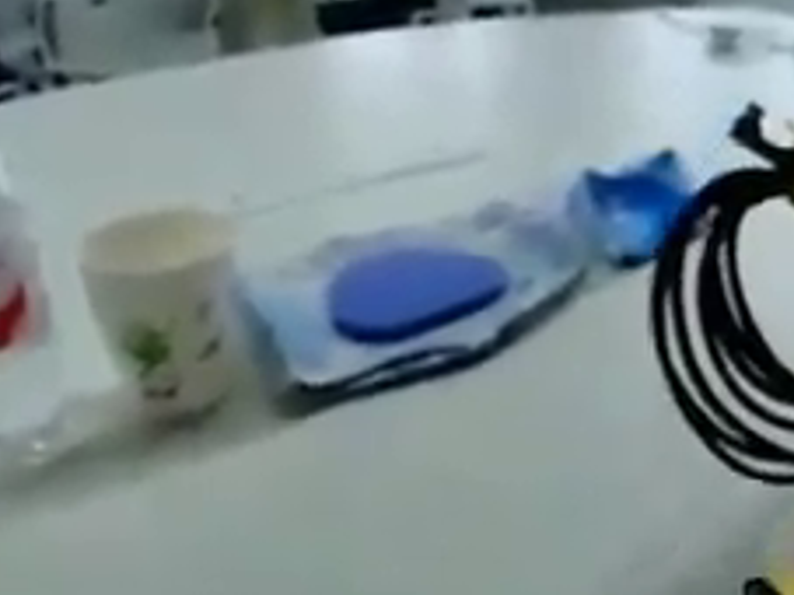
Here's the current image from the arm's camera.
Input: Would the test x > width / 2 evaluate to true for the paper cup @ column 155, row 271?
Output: no
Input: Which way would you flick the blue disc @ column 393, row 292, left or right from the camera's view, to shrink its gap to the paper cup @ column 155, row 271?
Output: left
